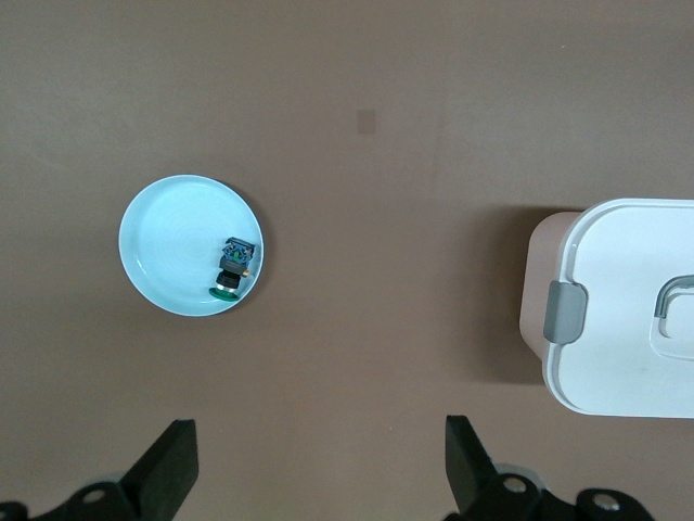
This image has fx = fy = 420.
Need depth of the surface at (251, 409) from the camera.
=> 24.0 in.
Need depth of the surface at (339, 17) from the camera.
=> 20.1 in.
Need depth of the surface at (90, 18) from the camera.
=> 19.8 in.
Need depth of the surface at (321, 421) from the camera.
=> 24.3 in.
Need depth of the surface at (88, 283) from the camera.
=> 22.3 in.
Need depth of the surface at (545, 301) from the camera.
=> 17.9 in.
